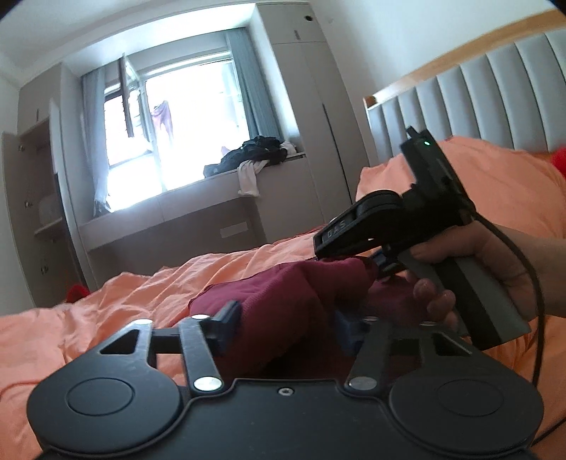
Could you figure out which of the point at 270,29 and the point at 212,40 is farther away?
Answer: point at 212,40
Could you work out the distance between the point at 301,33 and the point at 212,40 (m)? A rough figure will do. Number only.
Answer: 1.0
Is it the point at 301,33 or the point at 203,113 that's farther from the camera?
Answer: point at 203,113
